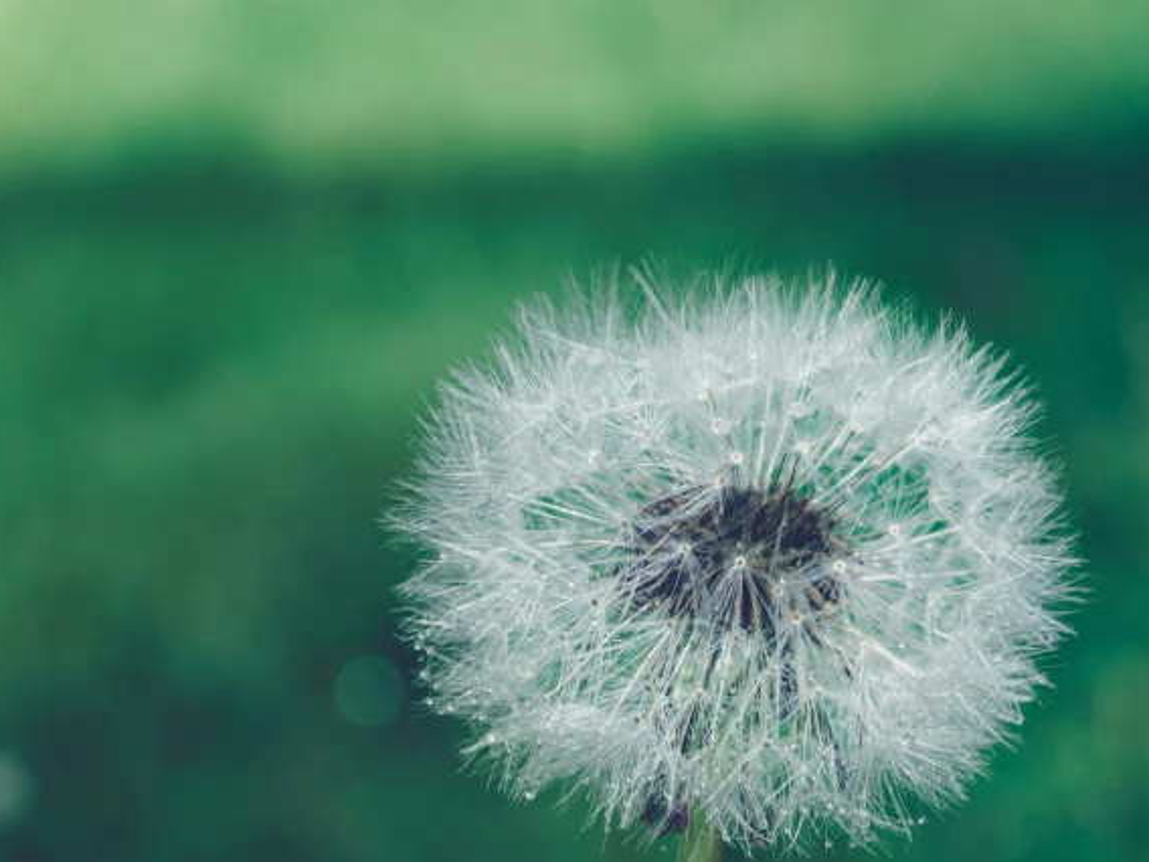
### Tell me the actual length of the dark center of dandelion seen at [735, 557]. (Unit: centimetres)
1.5 centimetres.

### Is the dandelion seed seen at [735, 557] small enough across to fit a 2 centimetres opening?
No.

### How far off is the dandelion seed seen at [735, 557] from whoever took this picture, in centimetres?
13.2 centimetres.

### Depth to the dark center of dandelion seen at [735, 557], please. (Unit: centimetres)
13.2 centimetres.

